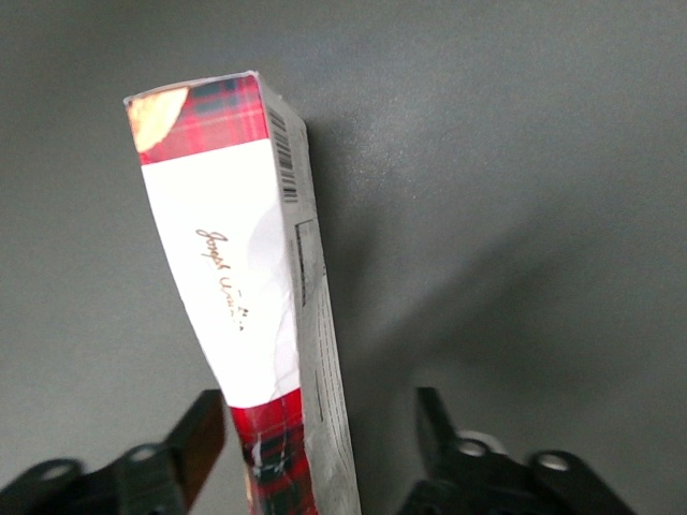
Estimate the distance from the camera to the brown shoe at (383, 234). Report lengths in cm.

I don't see any brown shoe in this image.

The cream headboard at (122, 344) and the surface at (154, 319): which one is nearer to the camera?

I can't spot any cream headboard.

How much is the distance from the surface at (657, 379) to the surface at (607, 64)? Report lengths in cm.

I get 14.9 centimeters.

